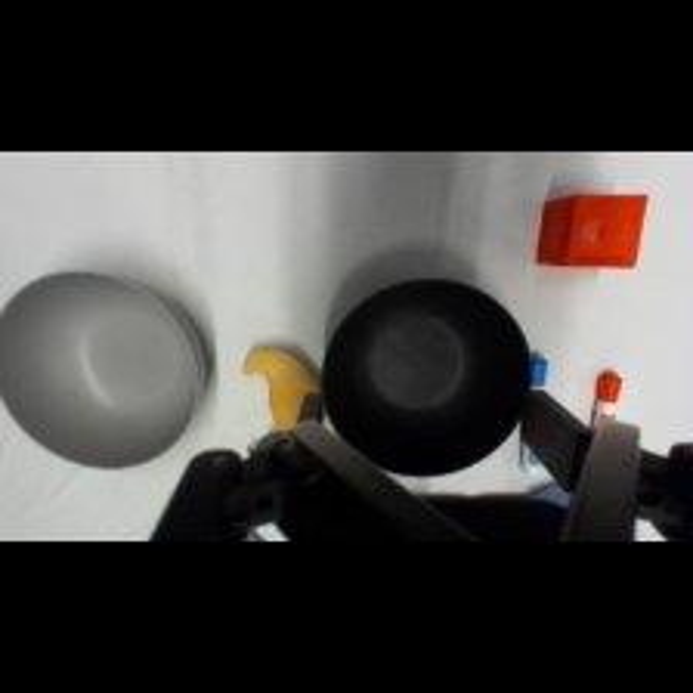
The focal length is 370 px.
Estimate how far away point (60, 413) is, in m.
0.35
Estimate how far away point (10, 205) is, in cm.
33.7
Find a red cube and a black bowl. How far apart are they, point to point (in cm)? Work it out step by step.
Red cube: pixel (592, 230), depth ≈ 28.9 cm
Black bowl: pixel (425, 375), depth ≈ 36.3 cm
Gap in the image plane ≈ 16.3 cm
Depth gap = 36.3 - 28.9 = 7.4 cm
Distance = √(gap in the image plane² + depth gap²) = √(16.3² + 7.4²) = 17.9 cm
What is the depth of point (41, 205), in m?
0.34
